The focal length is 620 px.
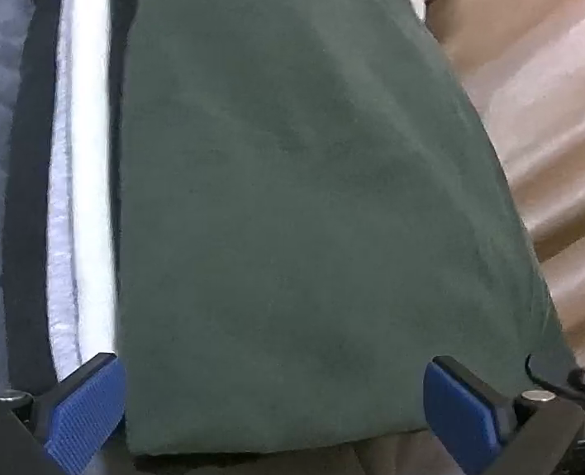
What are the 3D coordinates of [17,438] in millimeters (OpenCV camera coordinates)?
(-40, 30, 81)

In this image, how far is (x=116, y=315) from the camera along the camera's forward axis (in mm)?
188

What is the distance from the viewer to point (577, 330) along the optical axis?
0.971 m

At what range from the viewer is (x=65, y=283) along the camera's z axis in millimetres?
197

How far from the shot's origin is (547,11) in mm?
1155

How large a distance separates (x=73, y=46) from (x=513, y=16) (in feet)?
3.943

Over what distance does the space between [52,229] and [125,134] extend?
43 millimetres

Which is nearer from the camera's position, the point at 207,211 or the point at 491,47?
the point at 207,211

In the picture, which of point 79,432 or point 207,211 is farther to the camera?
point 207,211

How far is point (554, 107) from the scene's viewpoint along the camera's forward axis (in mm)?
1114

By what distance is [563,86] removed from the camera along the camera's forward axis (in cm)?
110.2

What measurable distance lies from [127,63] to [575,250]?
0.925m

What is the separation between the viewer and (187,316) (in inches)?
7.57

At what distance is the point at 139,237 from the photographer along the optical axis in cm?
19.7

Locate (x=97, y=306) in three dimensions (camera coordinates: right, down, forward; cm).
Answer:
(-6.1, 2.2, 18.7)

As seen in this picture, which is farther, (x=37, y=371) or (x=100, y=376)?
(x=37, y=371)

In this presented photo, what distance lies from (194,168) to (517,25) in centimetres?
119.5

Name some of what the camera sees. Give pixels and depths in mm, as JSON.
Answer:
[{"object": "green garment", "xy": [306, 133], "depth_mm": 243}]
